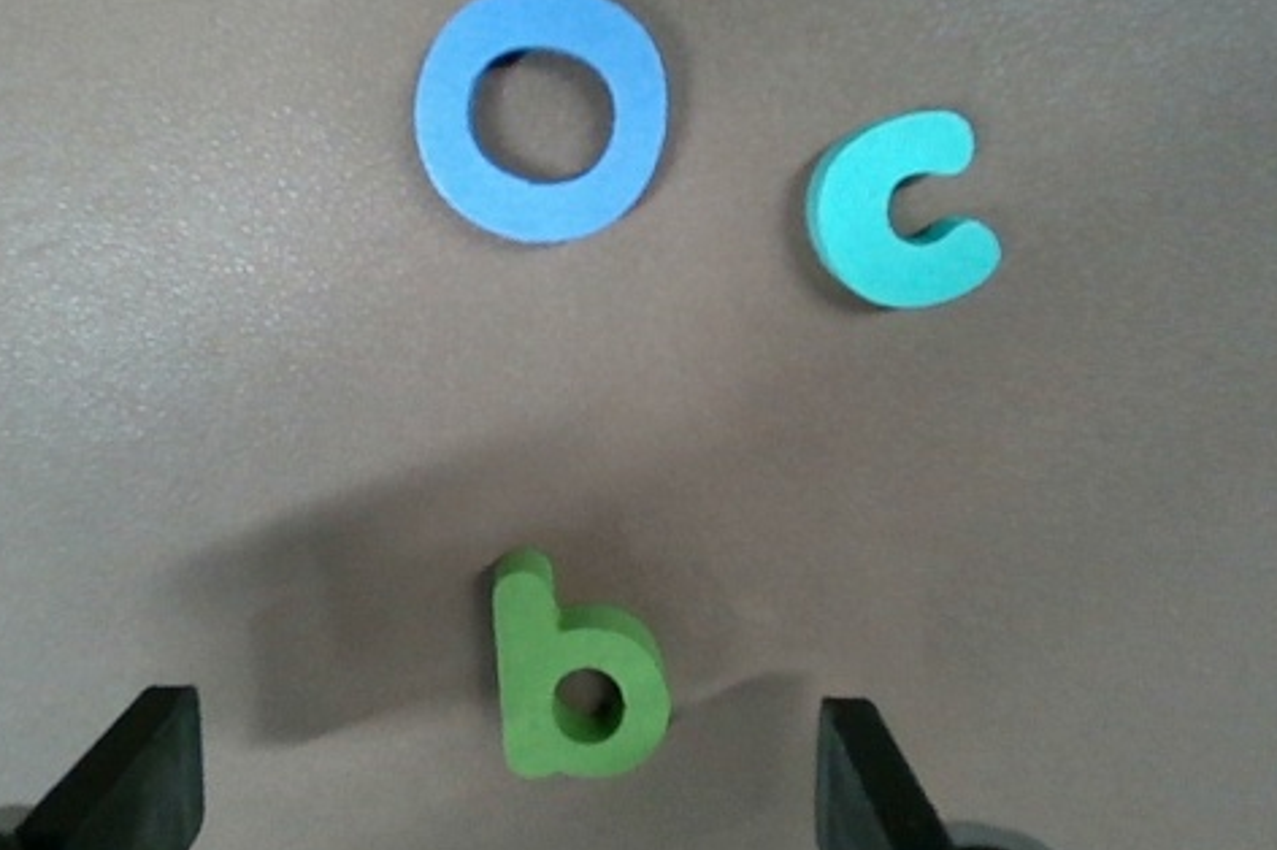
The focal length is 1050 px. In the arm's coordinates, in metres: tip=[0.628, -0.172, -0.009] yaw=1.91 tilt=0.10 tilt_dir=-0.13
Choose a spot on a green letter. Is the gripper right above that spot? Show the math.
Green letter: pixel (547, 642)
Going straight down, the gripper lands at: (510, 746)
Error right in the image ≈ 0.007 m
Error up in the image ≈ 0.023 m
Image right, in the arm's axes = (cos(yaw), sin(yaw)) = (cos(1.91), sin(1.91)) = (-0.333, 0.943)
Image up, in the arm's axes = (-sin(yaw), cos(yaw)) = (-0.943, -0.333)
Move = error right · image right + error up · image up = 0.007 · (-0.333, 0.943) + 0.023 · (-0.943, -0.333) = (-0.024, -0.001) m
New position = tip + move = (0.628, -0.172) + (-0.024, -0.001) = (0.604, -0.173) m
Distance to move = √((-0.024)² + (-0.001)²) = 0.024 m
Lined up (within 0.02 m)? 0.024 ≥ 0.02, so no
